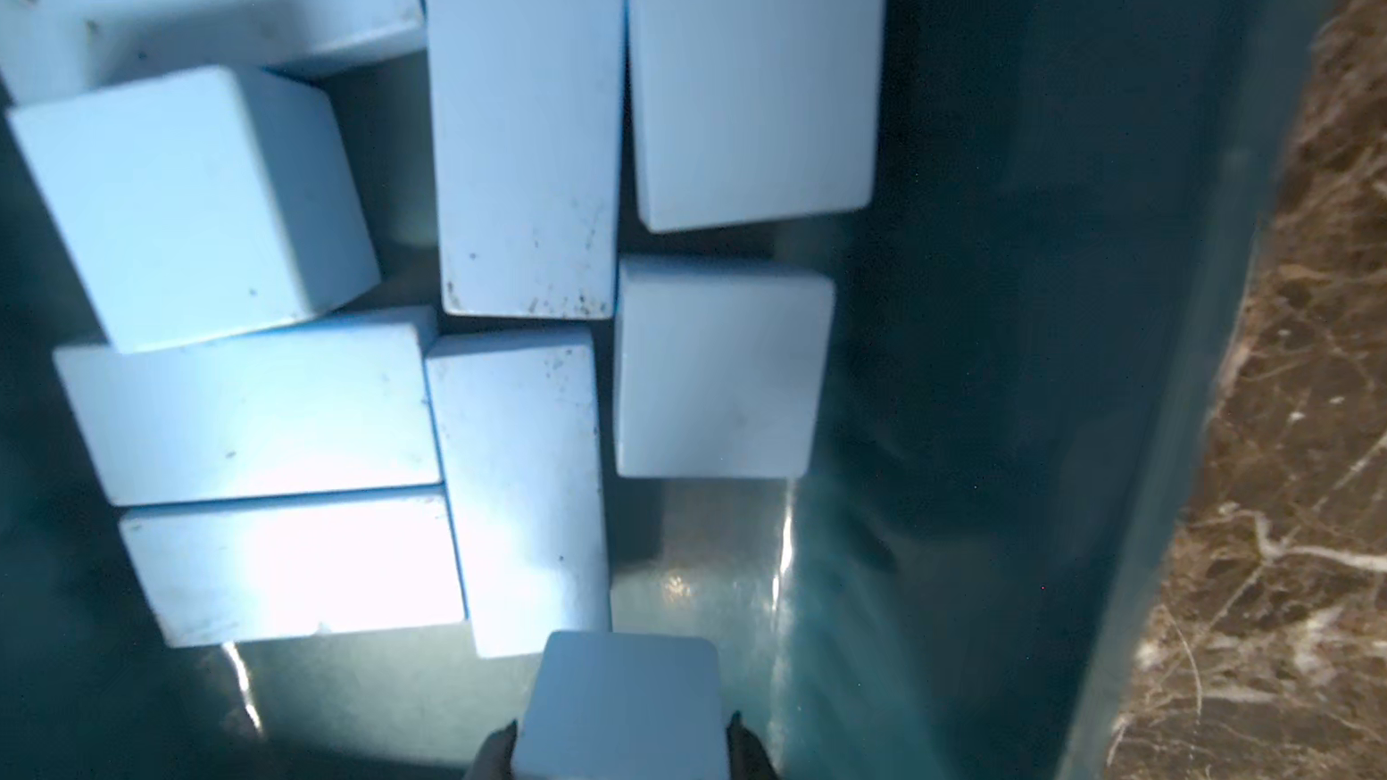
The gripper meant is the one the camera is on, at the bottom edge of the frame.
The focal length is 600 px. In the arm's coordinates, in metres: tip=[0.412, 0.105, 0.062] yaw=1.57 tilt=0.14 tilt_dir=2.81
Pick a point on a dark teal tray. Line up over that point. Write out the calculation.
Dark teal tray: at (1058, 333)
Spot straight below the gripper: (614, 761)
Error right in the picture ≈ 0.048 m
Error up in the picture ≈ 0.065 m
Picture right, in the arm's axes = (cos(yaw), sin(yaw)) = (cos(1.57), sin(1.57)) = (0.001, 1.000)
Picture up, in the arm's axes = (-sin(yaw), cos(yaw)) = (-1.000, 0.001)
Move = error right × picture right + error up × picture up = 0.048 × (0.001, 1.000) + 0.065 × (-1.000, 0.001) = (-0.065, 0.048) m
Goal = tip + move = (0.412, 0.105) + (-0.065, 0.048) = (0.347, 0.153) m
Distance to move = √((-0.065)² + 0.048²) = 0.081 m
Lined up before moving (within 0.02 m)? 0.081 ≥ 0.02, so no
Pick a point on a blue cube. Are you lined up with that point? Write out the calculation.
Blue cube: at (620, 702)
Spot straight below the gripper: (614, 761)
Error right in the picture ≈ 0.001 m
Error up in the picture ≈ 0.011 m
Picture right, in the arm's axes = (cos(yaw), sin(yaw)) = (cos(1.57), sin(1.57)) = (0.001, 1.000)
Picture up, in the arm's axes = (-sin(yaw), cos(yaw)) = (-1.000, 0.001)
Move = error right × picture right + error up × picture up = 0.001 × (0.001, 1.000) + 0.011 × (-1.000, 0.001) = (-0.011, 0.001) m
Goal = tip + move = (0.412, 0.105) + (-0.011, 0.001) = (0.401, 0.106) m
Distance to move = √((-0.011)² + 0.001²) = 0.011 m
Lined up (within 0.02 m)? 0.011 < 0.02, so yes
